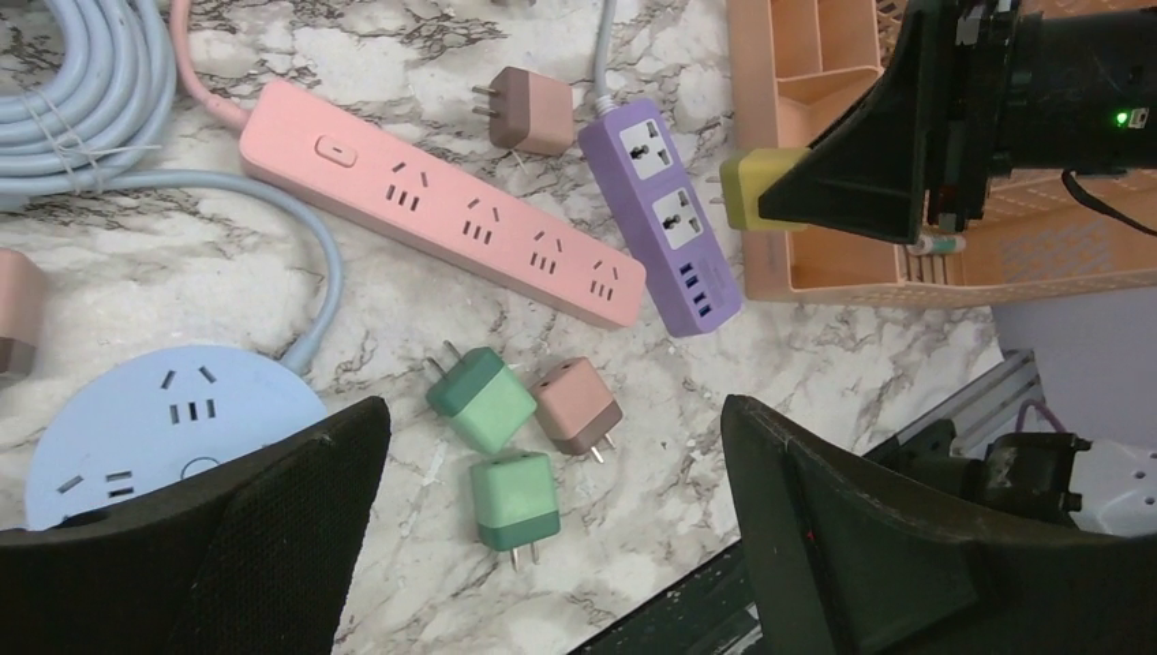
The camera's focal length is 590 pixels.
Operator: Determine the vector, in centimetres, from the camera's origin to the purple power strip, with components along x right, y down, z forward.
Robot: 2.6, -12.2, 37.5
Operator: What is the camera-relative position of the round blue socket hub, in centimetres, with the axes x right, y down, z forward?
Robot: -16.0, 2.8, 24.1
